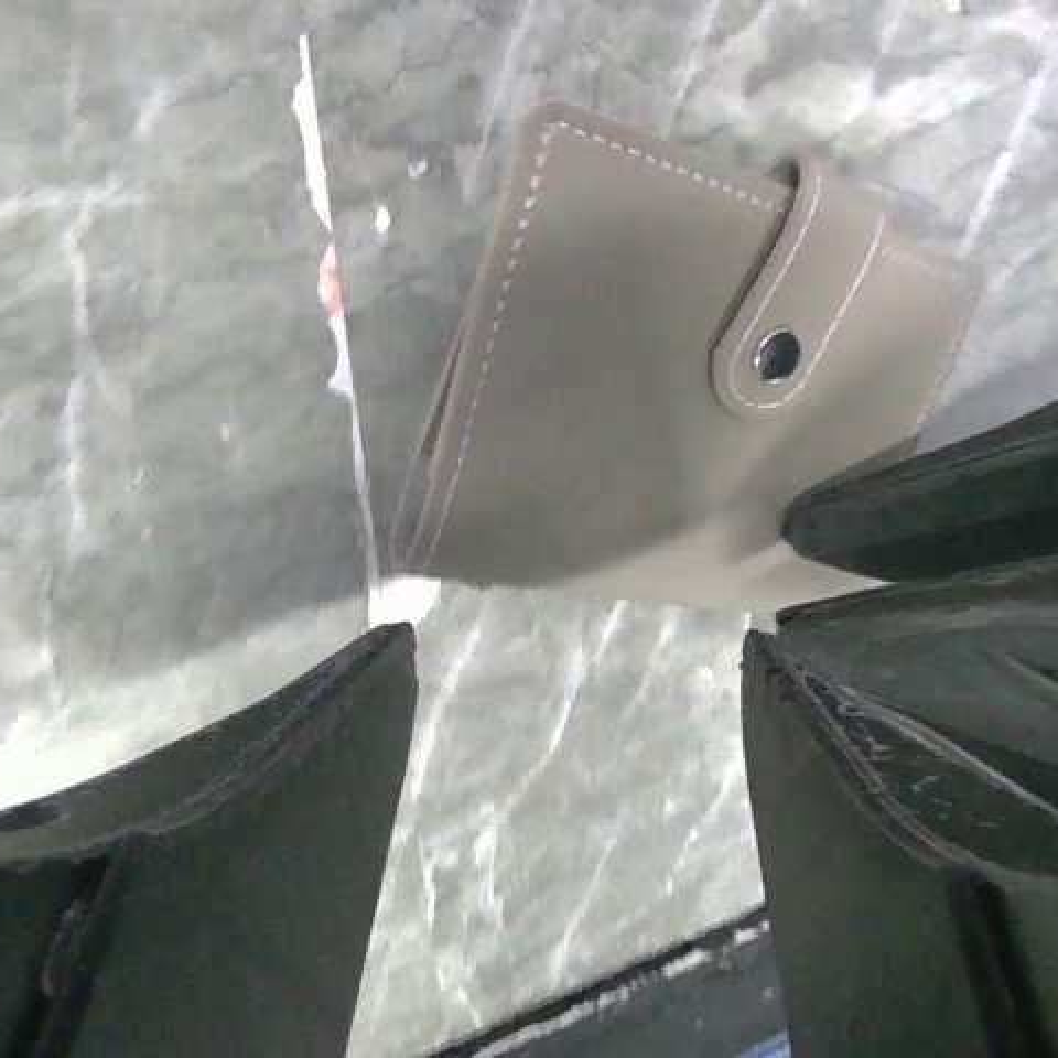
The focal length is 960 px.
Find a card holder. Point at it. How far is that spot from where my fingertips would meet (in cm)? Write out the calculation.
Where the fingertips would meet: at (575, 647), depth ≈ 14.9 cm
Card holder: at (710, 329), depth ≈ 15.7 cm
Forward = object depth − fingertip depth = 15.7 − 14.9 = 0.8 cm
Right of the fingertips ≈ 2.2 cm
Down from the fingertips ≈ -5.1 cm
Distance = √(forward² + right² + down²) = √(0.8² + 2.2² + (-5.1)²) = 5.6 cm
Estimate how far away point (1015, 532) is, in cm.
17.4
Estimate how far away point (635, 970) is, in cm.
25.4
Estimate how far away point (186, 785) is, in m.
0.084
